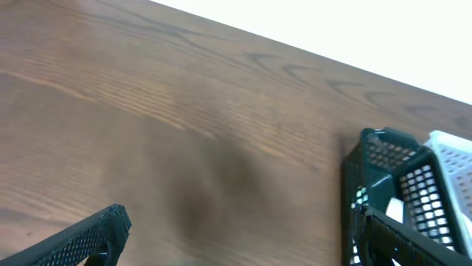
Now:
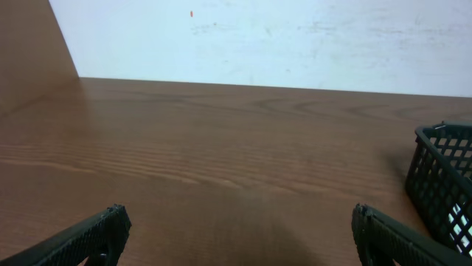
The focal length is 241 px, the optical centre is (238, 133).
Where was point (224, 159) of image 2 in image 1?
[210, 112]
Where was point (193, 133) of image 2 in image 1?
[186, 78]
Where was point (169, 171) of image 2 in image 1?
[162, 113]
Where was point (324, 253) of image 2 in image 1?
[267, 201]
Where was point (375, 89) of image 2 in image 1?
[361, 65]
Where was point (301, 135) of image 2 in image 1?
[279, 101]
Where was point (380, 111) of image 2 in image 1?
[355, 90]
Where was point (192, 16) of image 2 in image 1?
out of view
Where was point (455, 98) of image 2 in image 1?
[422, 91]
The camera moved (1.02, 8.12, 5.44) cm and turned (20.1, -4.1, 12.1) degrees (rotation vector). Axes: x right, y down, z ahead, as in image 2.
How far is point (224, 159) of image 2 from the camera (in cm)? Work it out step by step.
Same point in image 1: (210, 112)
Lens distortion: small
With the camera's turn undone = (210, 112) rotated by (-20.1, 4.1, -12.1) degrees = (232, 202)
Shift in y = 202 - 159 = 43 px
Pixels from centre = 202 - 133 = 69 px
Depth = (focal length × move down - pixels from centre × move ahead) / shift = (241 × 8.12 - 69 × 5.44) / 43 = (1956.92 - 375.36) / 43 = 1581.56 / 43 = 36.8 cm
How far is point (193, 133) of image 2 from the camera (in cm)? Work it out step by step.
Same point in image 1: (186, 78)
Lens distortion: small
With the camera's turn undone = (186, 78) rotated by (-20.1, 4.1, -12.1) degrees = (203, 173)
Shift in y = 173 - 133 = 40 px
Pixels from centre = 173 - 133 = 40 px
Depth = (focal length × move down - pixels from centre × move ahead) / shift = (241 × 8.12 - 40 × 5.44) / 40 = (1956.92 - 217.6) / 40 = 1739.32 / 40 = 43.5 cm
